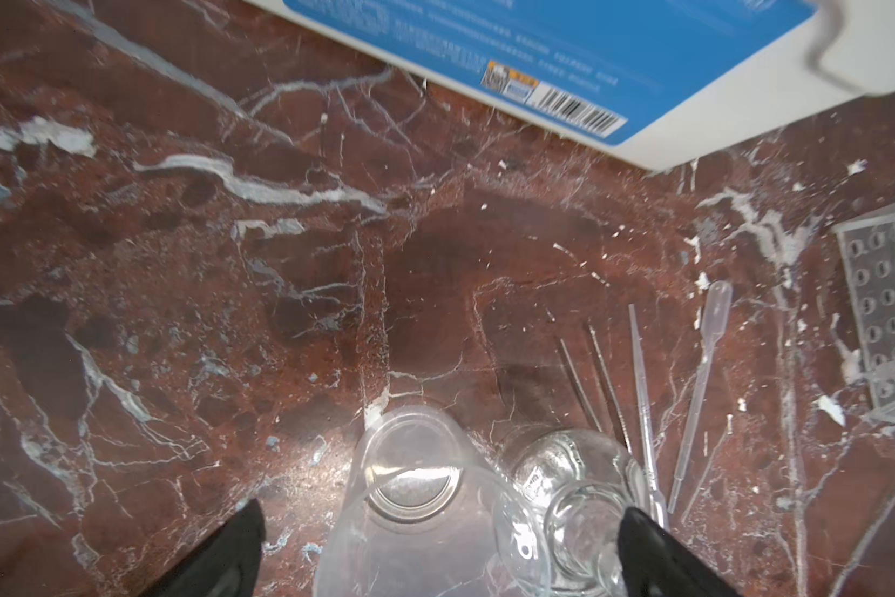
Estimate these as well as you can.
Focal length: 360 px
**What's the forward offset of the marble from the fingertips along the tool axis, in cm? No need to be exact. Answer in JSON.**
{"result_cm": 13}

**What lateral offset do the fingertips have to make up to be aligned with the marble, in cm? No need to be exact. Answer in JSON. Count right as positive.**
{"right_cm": -10}

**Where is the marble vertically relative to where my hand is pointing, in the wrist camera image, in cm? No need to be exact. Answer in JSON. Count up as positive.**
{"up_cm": 4}

